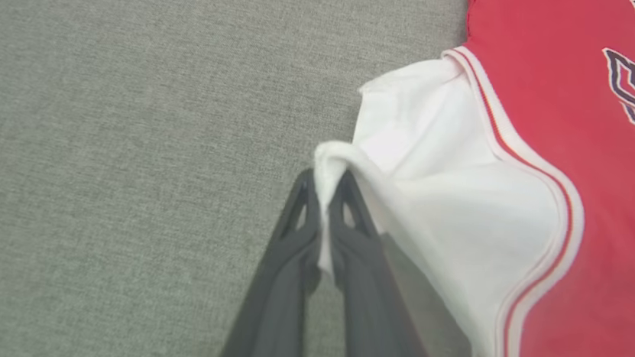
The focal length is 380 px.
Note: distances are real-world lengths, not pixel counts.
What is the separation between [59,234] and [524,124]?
0.219m

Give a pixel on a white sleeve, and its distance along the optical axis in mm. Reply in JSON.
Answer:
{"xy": [438, 164], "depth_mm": 152}

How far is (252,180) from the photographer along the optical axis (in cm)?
17.3

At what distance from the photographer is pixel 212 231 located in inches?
6.49

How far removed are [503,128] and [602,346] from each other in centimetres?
9.9

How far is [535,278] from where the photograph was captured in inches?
5.55

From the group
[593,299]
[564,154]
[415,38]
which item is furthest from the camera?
[415,38]

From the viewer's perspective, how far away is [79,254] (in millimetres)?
160

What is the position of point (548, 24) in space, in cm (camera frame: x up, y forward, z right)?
(10.1, 22.8, 15.1)

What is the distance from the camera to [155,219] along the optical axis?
0.166 metres

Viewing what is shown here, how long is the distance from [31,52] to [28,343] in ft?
0.464

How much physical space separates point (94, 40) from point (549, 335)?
0.255m

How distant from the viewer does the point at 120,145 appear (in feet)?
0.580

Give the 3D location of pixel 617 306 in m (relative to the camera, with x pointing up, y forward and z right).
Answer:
(-0.054, 0.150, 0.126)

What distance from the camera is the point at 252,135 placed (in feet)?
0.594

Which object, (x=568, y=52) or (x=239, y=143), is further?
(x=568, y=52)

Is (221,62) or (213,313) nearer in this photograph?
(213,313)

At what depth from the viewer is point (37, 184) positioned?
16.9 centimetres
